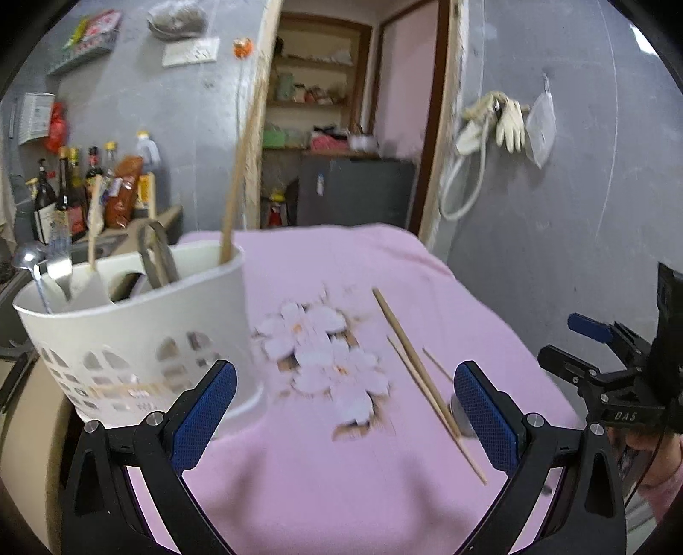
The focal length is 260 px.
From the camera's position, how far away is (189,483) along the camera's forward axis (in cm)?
11.9

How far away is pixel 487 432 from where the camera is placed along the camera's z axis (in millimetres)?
70

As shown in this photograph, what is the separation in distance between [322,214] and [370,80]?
1314mm

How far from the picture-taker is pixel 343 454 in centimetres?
16.2

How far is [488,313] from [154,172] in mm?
828

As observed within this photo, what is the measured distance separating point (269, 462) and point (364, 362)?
13.3 cm

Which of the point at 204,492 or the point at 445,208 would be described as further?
the point at 445,208

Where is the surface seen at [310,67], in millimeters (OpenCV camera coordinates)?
(-258, -1758, 1527)

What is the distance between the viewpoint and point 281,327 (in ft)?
0.91

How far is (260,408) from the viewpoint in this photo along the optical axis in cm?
17.9

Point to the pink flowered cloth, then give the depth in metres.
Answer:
(325,470), 0.149 metres

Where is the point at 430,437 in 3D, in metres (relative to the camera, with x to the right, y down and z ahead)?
(0.071, 0.121, 0.180)

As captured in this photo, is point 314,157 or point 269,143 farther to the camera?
point 269,143

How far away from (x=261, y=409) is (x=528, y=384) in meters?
0.28

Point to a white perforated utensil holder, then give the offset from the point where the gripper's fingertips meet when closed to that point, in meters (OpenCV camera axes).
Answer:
[141,329], offset (-0.099, -0.014, -0.031)

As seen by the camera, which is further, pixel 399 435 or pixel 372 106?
pixel 372 106

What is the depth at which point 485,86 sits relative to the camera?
2.330ft

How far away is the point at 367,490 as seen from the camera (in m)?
0.14

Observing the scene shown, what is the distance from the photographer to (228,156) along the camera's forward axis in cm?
65.8
